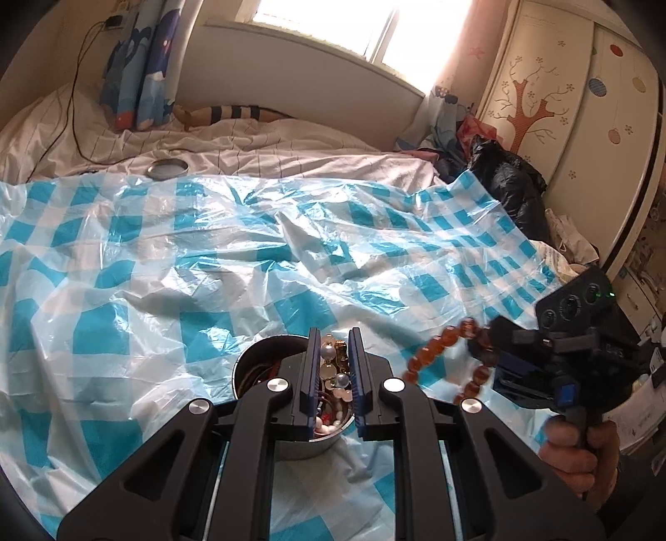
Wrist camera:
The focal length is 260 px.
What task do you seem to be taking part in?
Handling beaded jewellery, perhaps sorting it into or out of a container.
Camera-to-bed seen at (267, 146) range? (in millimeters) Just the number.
687
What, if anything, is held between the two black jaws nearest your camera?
Your two nearest jaws look open with nothing clearly gripped, though a round container of jewellery is visible just beyond them.
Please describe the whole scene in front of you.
You are in a bedroom, facing a surface covered with a shiny blue and white checked plastic sheet, with a round container of beads and jewellery on it. On the right, a hand holds a second black gripper device by a string of reddish-brown beads. Behind are rumpled bedding, a bright window with curtains, and a wardrobe decorated with a tree.
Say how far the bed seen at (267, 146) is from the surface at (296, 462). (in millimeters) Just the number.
762
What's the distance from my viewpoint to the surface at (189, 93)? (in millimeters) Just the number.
622
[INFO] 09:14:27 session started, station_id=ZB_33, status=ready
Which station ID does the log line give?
ZB_33
